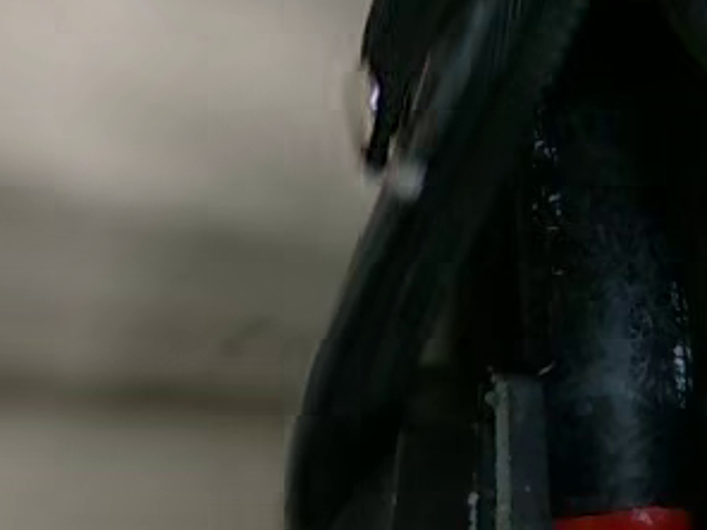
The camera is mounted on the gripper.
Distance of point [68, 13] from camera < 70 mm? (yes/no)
No
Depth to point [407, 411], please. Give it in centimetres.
7.9 cm
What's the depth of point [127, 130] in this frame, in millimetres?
172 mm
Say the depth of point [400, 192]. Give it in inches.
2.9 in
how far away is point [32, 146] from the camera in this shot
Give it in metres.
0.161 m
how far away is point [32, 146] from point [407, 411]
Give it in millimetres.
104 mm
